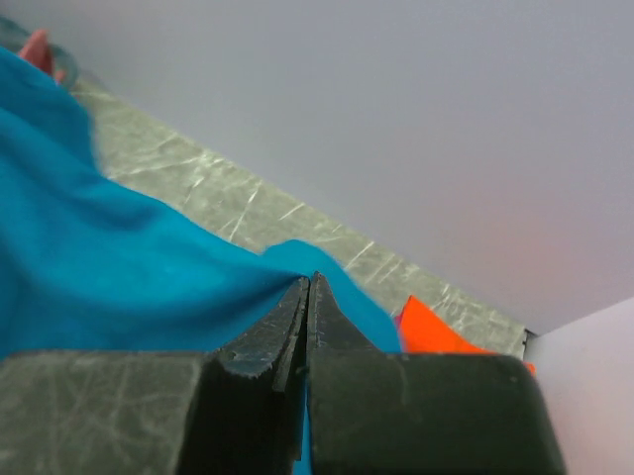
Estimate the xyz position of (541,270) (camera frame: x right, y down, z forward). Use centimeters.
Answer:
(34.6, 5.6, 61.9)

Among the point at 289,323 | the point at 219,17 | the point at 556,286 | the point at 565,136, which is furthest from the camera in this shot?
the point at 556,286

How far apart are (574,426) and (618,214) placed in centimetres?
30.4

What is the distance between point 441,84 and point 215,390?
1.672 feet

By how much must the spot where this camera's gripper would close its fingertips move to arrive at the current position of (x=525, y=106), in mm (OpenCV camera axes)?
(241, -170, 304)

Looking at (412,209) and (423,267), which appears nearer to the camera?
(412,209)

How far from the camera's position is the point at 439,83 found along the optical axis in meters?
0.479

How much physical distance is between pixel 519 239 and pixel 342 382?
2.085ft

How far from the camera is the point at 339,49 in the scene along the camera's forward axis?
0.504 metres

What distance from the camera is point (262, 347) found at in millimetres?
80

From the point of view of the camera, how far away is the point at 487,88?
0.458 m

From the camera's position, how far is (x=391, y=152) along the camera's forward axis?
0.583 metres

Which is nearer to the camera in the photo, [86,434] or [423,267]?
[86,434]

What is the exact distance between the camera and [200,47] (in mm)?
596

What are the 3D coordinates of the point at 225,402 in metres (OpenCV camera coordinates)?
(-0.010, 0.017, 0.040)

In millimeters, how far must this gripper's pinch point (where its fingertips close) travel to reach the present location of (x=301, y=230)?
564

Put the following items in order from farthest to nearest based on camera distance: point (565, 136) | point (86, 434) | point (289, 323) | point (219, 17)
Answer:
point (219, 17), point (565, 136), point (289, 323), point (86, 434)

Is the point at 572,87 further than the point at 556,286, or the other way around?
the point at 556,286

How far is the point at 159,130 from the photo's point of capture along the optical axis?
0.746 metres

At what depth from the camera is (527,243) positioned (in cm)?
59.3

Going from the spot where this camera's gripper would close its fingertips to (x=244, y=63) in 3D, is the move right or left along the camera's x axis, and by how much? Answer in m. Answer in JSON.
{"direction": "left", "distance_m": 0.115}

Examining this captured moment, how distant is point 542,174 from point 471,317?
307 mm

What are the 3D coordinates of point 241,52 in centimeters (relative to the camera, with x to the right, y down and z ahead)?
(-12.3, -26.9, 57.1)

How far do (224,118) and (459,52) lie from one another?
406 millimetres

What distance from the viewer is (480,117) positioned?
48.6 cm

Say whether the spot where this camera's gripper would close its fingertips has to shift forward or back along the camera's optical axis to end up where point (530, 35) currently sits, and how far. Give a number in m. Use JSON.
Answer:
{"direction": "forward", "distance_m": 0.253}

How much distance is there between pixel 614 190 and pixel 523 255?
0.167 metres
